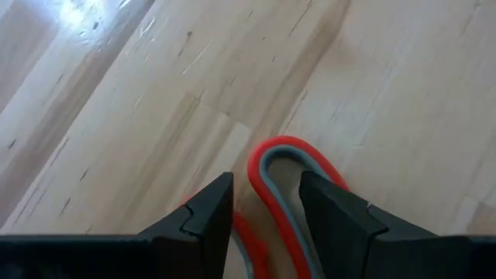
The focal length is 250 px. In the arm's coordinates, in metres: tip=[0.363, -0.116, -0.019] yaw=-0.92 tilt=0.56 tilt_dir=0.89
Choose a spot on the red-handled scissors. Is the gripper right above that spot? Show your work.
Red-handled scissors: pixel (288, 167)
Where the gripper would land: (272, 185)
Gap right in the picture ≈ 0.007 m
Gap up in the picture ≈ 0.008 m
Picture right, in the arm's axes = (cos(yaw), sin(yaw)) = (cos(-0.92), sin(-0.92)) = (0.606, -0.796)
Picture up, in the arm's axes = (-sin(yaw), cos(yaw)) = (0.796, 0.606)
Move = gap right × picture right + gap up × picture up = 0.007 × (0.606, -0.796) + 0.008 × (0.796, 0.606) = (0.011, -0.001) m
Goal = tip + move = (0.363, -0.116) + (0.011, -0.001) = (0.374, -0.117) m
Length of the move = √(0.011² + (-0.001)²) = 0.011 m
Lined up (within 0.02 m)? 0.011 < 0.02, so yes
